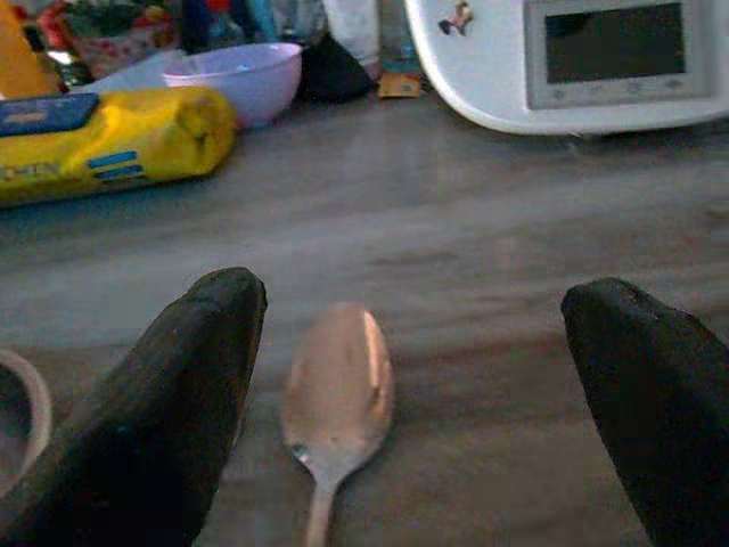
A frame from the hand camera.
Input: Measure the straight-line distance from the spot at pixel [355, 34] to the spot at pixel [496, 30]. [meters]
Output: 0.226 m
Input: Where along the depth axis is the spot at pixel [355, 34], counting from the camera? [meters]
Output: 0.511 m
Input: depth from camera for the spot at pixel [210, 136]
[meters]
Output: 0.344 m
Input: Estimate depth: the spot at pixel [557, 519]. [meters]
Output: 0.131 m
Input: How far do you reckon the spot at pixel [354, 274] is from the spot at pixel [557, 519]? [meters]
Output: 0.143 m
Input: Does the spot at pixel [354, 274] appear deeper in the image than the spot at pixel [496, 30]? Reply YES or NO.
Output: NO
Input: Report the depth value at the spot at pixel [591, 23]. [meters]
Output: 0.318 m
